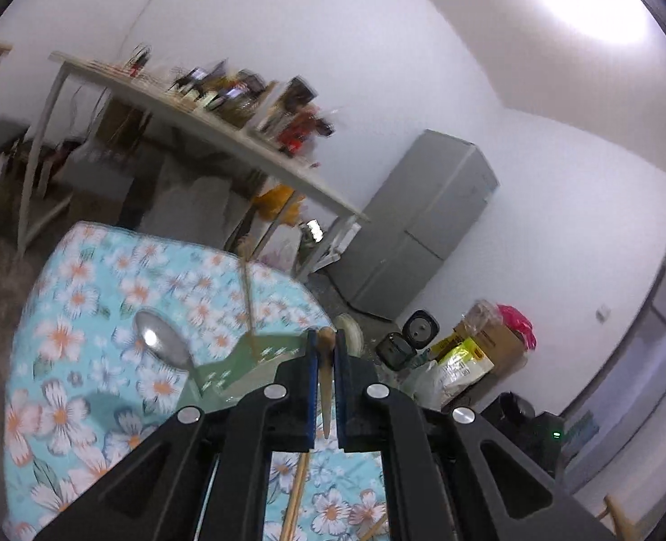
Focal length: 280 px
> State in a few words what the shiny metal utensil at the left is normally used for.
Eating, stirring or serving food
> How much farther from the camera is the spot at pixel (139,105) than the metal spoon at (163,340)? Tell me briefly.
The spot at pixel (139,105) is 32.3 cm farther back.
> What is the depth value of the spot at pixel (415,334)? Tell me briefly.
About 186.8 cm.
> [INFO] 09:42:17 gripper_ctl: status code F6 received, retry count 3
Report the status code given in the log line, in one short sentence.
The status code is F6.
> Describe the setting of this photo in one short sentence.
It is an indoor room with white walls and a cluttered table in the background.
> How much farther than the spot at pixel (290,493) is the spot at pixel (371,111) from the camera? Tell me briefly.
Estimated 172.8 cm.
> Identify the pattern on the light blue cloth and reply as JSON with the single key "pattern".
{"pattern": "floral"}
